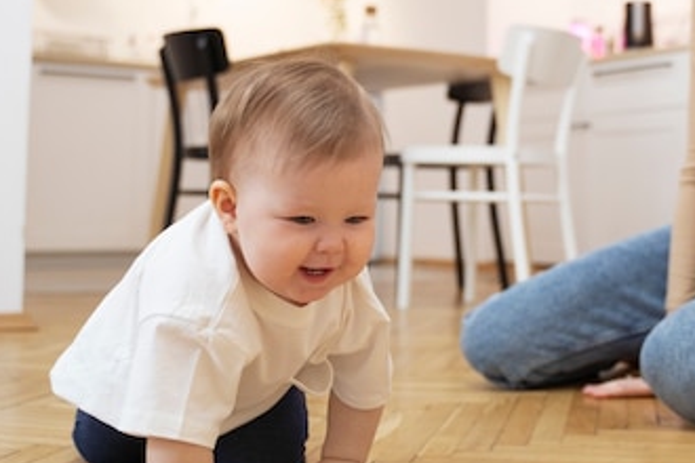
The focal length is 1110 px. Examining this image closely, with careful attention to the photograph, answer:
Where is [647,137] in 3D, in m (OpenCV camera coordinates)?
(1.20, -0.37, 4.33)

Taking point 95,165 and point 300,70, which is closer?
point 300,70

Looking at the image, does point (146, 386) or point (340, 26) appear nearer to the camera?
point (146, 386)

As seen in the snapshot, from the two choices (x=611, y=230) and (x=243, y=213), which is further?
(x=611, y=230)

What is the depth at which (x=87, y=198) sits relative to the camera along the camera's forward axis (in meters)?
5.34

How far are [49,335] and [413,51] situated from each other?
1.31m

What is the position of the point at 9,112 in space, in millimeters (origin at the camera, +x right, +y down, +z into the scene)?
(-803, -286, 2712)

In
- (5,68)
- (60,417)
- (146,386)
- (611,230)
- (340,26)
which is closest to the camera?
(146,386)

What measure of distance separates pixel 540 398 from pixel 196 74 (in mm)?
2059

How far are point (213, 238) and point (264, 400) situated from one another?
213 mm

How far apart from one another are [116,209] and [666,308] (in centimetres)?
404

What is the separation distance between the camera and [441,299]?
139 inches

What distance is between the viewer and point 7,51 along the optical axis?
106 inches

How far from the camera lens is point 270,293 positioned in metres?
0.94

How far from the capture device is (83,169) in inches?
209

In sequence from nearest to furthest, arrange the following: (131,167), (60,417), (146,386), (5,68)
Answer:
(146,386) → (60,417) → (5,68) → (131,167)

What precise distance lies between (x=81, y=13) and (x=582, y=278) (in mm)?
4543

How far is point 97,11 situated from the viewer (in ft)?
19.1

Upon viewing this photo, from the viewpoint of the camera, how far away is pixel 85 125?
209 inches

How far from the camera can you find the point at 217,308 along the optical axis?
895mm

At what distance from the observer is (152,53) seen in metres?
5.91

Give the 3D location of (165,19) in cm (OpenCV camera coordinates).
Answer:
(-97, -114, 598)

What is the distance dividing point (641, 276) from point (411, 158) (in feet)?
5.01
